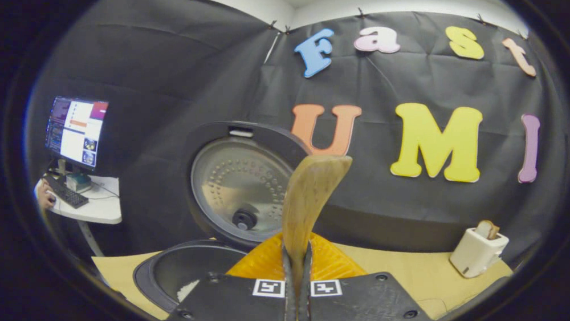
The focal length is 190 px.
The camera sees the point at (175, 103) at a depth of 0.84 meters.
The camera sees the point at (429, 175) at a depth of 0.49 meters.
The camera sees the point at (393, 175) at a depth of 0.58 meters.
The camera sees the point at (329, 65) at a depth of 0.80 meters.
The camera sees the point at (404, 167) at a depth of 0.56 meters.
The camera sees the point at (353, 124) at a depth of 0.70 meters.
